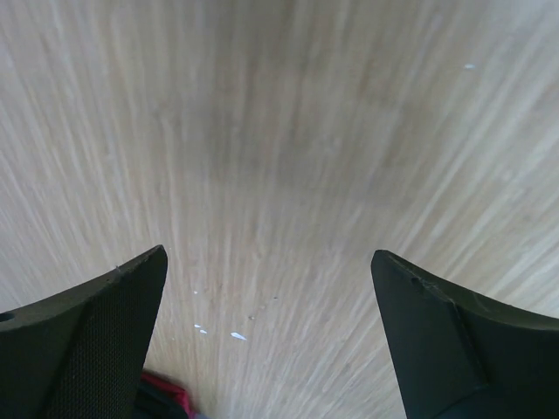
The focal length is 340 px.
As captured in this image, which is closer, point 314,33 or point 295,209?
point 314,33

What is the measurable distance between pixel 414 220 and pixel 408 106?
66 millimetres

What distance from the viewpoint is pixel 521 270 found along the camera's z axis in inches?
7.44

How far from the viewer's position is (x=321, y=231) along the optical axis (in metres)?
0.212

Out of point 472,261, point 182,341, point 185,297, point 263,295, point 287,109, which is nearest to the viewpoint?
point 287,109

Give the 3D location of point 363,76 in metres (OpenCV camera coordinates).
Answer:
(0.035, -0.057, 0.143)

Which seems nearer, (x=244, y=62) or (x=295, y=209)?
(x=244, y=62)

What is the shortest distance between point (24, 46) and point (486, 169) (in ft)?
0.789

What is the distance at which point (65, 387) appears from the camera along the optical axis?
0.247 ft

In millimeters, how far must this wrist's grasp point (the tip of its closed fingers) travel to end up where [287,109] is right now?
68

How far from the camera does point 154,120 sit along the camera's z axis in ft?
0.620

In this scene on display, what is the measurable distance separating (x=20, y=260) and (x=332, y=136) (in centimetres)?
37.5

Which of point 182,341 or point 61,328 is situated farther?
point 182,341

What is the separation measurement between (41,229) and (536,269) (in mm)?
375

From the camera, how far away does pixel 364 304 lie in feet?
0.816

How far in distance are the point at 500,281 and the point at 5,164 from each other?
1.143 ft

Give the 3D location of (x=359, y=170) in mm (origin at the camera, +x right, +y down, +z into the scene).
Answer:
(40, -21, 174)

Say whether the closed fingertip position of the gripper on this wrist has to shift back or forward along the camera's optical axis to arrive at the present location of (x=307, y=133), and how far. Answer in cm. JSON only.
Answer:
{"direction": "forward", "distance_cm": 1.9}

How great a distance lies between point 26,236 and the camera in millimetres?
324

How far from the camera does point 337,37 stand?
0.136 metres

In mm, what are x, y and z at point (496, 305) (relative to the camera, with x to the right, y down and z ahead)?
(55, 24, 86)

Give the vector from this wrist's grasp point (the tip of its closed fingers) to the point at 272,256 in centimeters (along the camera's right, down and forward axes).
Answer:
(-0.2, 1.3, 9.2)

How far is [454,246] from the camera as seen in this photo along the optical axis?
19.0 cm

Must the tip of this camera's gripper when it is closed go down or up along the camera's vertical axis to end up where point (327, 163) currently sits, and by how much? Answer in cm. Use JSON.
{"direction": "up", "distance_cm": 4.3}

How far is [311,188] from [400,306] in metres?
0.090

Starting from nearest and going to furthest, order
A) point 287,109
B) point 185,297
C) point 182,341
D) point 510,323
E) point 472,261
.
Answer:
point 510,323, point 287,109, point 472,261, point 185,297, point 182,341

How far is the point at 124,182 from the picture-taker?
23.0 cm
